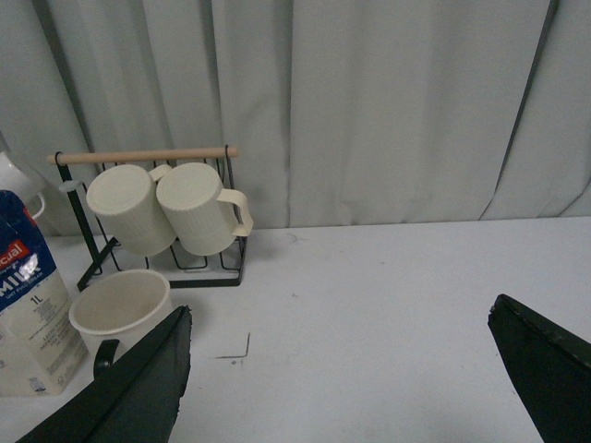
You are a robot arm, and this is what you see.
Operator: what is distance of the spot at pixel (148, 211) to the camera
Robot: That's 42.3 centimetres.
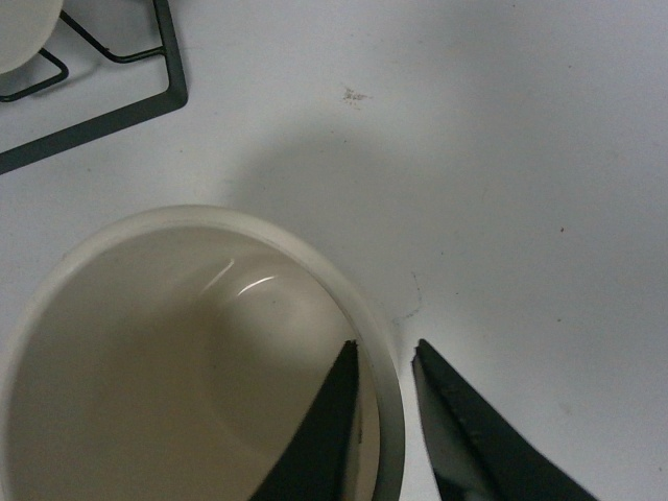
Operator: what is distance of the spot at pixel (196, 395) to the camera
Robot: That's 15.7 centimetres.
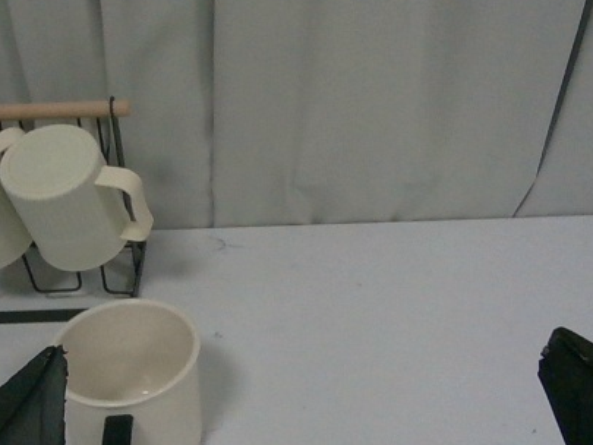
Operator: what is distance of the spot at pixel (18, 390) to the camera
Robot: That's 8.1 centimetres.
